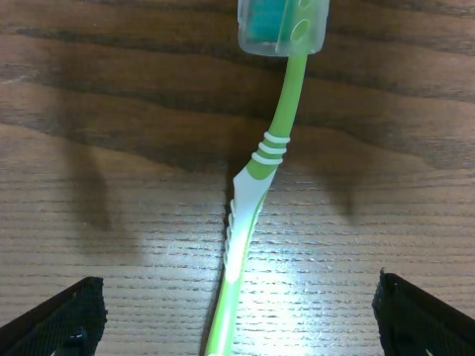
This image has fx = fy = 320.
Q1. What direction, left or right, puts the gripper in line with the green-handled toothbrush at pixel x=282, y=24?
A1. That's right.

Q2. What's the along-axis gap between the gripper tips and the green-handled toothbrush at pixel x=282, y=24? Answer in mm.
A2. Approximately 23 millimetres.

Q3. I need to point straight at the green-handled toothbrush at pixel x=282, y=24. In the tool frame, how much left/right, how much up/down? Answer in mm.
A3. Go 14 millimetres to the right and 72 millimetres up.

